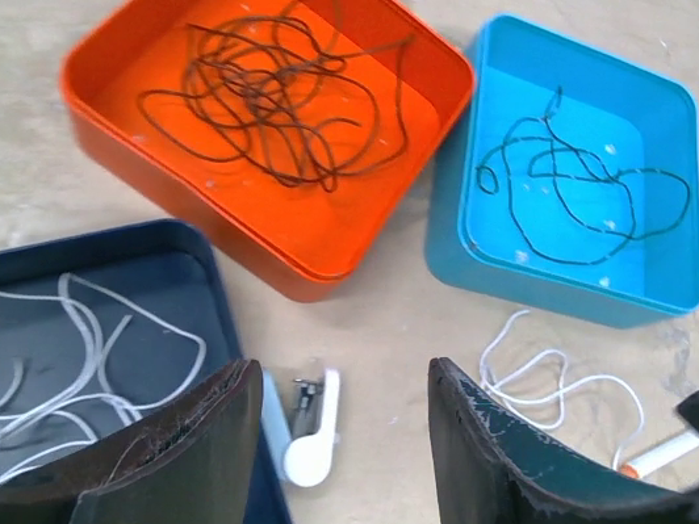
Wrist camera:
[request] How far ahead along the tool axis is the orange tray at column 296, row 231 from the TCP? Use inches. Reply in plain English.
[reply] Counting only the direction the gripper points, the orange tray at column 296, row 231 is ahead of the jaw tips by 7.1 in.
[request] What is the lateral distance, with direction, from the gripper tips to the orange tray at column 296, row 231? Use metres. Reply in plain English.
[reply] The lateral offset of the orange tray at column 296, row 231 from the gripper fingertips is 0.040 m to the left.
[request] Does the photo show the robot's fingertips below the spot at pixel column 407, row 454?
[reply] No.
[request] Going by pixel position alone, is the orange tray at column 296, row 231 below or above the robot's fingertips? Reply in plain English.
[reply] In the frame, the orange tray at column 296, row 231 is above the robot's fingertips.
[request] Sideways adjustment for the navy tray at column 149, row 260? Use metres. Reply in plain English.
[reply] To be in line with the navy tray at column 149, row 260, the fingertips should slide 0.121 m to the left.
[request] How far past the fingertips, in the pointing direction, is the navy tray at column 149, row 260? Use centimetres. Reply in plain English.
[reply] Counting only the direction the gripper points, the navy tray at column 149, row 260 is ahead of the jaw tips by 14.4 cm.
